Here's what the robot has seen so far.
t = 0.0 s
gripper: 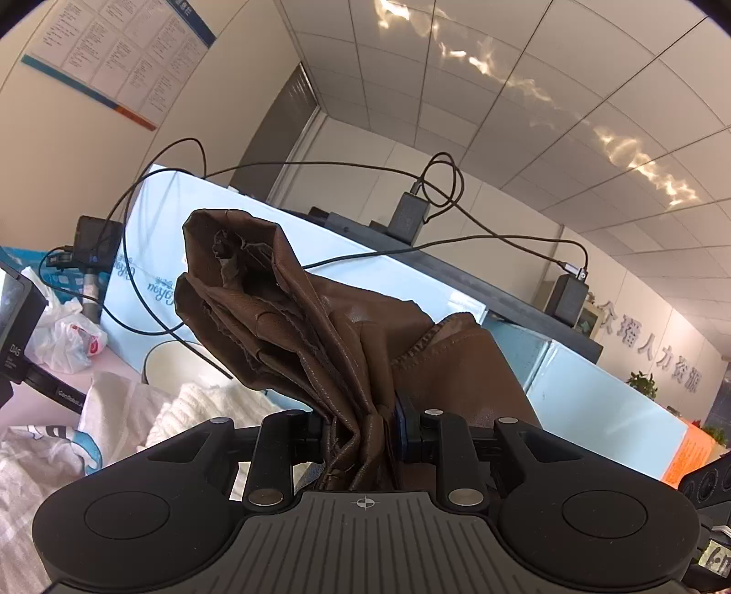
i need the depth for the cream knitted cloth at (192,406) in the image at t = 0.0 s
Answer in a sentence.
The cream knitted cloth at (192,406) in the image at t = 0.0 s appears at a camera distance of 22.5 cm.
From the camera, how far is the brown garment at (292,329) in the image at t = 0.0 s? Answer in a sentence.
Judging by eye, the brown garment at (292,329) in the image at t = 0.0 s is 10.4 cm from the camera.
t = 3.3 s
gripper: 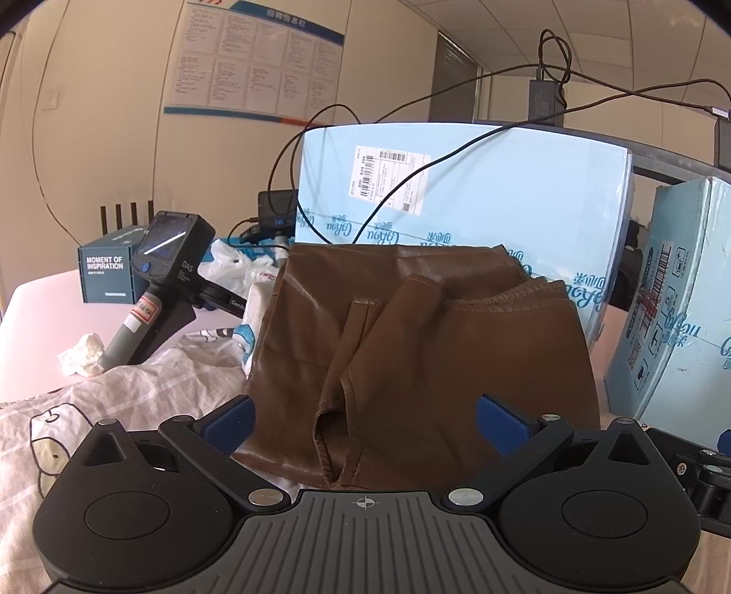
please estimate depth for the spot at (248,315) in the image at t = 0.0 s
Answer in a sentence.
The spot at (248,315) in the image at t = 0.0 s has a depth from the camera of 10.0 cm.
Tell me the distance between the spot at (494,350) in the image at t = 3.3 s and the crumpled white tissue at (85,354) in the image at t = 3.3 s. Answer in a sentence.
The segment joining the spot at (494,350) in the image at t = 3.3 s and the crumpled white tissue at (85,354) in the image at t = 3.3 s has a length of 39.5 cm.
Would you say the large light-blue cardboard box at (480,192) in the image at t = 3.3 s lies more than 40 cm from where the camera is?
no
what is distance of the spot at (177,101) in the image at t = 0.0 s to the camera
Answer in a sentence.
The distance between the lens and the spot at (177,101) in the image at t = 0.0 s is 162.3 cm.
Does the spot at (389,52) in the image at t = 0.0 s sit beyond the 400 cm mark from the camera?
no
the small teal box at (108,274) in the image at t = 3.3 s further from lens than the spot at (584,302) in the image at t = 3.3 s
yes
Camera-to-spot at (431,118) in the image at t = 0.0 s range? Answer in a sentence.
The spot at (431,118) in the image at t = 0.0 s appears at a camera distance of 294.3 cm.
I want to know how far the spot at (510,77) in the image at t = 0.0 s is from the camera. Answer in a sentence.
The camera sees the spot at (510,77) in the image at t = 0.0 s at a depth of 177.9 cm.
